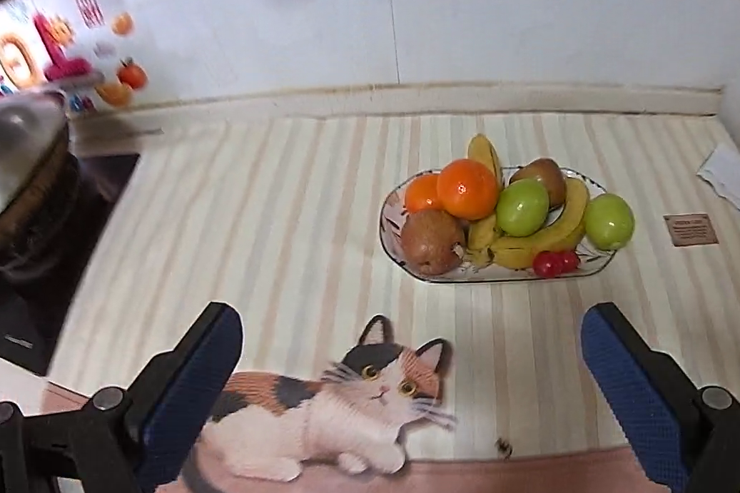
> Which half of the picture would contain the green apple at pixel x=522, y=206, left or right, after a flip that keeps the top and bottom edges where they are?
Left.
> Nudging the green apple so it sits nearer the image's vertical centre line means moving it which way, left or right?
Left.
